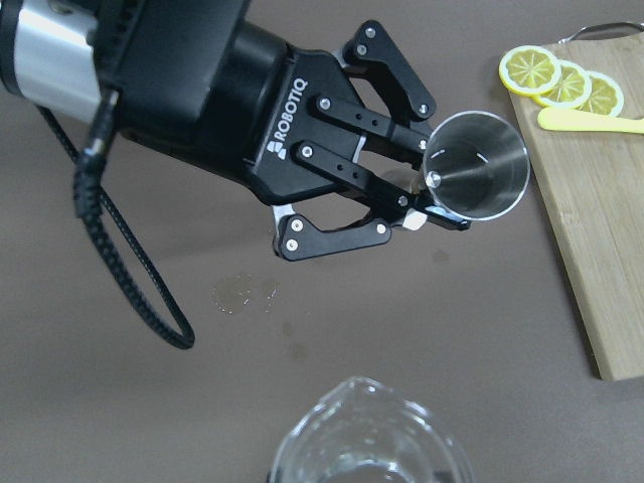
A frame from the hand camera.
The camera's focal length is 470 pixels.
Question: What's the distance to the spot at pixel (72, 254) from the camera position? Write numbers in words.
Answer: forty-five centimetres

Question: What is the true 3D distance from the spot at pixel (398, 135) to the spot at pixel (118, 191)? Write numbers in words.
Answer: thirty-three centimetres

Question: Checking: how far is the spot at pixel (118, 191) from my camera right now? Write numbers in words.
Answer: forty-six centimetres

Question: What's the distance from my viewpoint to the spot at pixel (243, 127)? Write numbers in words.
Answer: twenty-one centimetres

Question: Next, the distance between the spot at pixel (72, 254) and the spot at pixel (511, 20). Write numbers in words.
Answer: fifty-one centimetres

